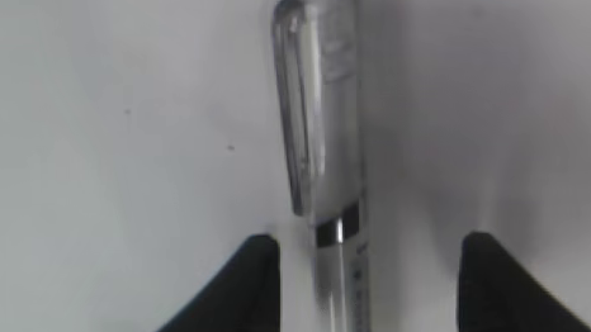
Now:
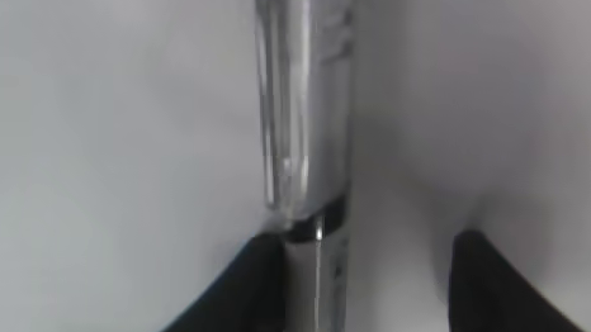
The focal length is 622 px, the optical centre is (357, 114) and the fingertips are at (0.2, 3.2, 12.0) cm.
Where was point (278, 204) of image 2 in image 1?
[301, 212]
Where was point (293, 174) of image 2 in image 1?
[312, 183]
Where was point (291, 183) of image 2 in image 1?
[310, 192]
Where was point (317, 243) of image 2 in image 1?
[339, 246]
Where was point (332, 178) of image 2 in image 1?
[348, 186]
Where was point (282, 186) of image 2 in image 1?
[303, 196]
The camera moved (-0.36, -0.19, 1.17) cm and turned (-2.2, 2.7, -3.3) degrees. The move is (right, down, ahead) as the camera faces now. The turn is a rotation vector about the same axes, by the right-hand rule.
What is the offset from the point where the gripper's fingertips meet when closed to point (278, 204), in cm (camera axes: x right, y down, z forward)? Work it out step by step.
In image 1: (301, 212)
Lens distortion: small
Corrected for the turn = (301, 212) rotated by (2.2, -2.7, 3.3) degrees = (267, 184)
Shift in y = 184 − 204 = -20 px
Pixels from centre = 184 − 114 = 70 px
Depth = (focal length × move down − pixels from centre × move ahead) ÷ shift = (622 × (-0.19) − 70 × 1.17) ÷ (-20) = (-118.18 − 81.9) ÷ (-20) = -200.08 ÷ (-20) = 10.0 cm
Right of the camera = (x − centre x) × depth ÷ focal length = (278 − 357) × 10.0 ÷ 622 = -1.3 cm
Down from the camera = (y − centre y) × depth ÷ focal length = (204 − 114) × 10.0 ÷ 622 = 1.4 cm
Offset = (right, down, depth) − fingertips = (-1.3, 1.4, 10.0) − (0.2, 3.2, 12.0) = (-1.5, -1.8, -2.0) cm
Between the fingers? no
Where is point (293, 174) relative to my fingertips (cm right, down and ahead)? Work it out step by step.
In image 1: (312, 183)
Lens distortion: small
Corrected for the turn = (312, 183) rotated by (2.2, -2.7, 3.3) degrees = (279, 156)
Shift in y = 156 − 174 = -18 px
Pixels from centre = 156 − 114 = 42 px
Depth = (focal length × move down − pixels from centre × move ahead) ÷ shift = (622 × (-0.19) − 42 × 1.17) ÷ (-18) = (-118.18 − 49.14) ÷ (-18) = -167.32 ÷ (-18) = 9.3 cm
Right of the camera = (x − centre x) × depth ÷ focal length = (293 − 357) × 9.3 ÷ 622 = -1.0 cm
Down from the camera = (y − centre y) × depth ÷ focal length = (174 − 114) × 9.3 ÷ 622 = 0.9 cm
Offset = (right, down, depth) − fingertips = (-1.0, 0.9, 9.3) − (0.2, 3.2, 12.0) = (-1.2, -2.3, -2.7) cm
Between the fingers? no
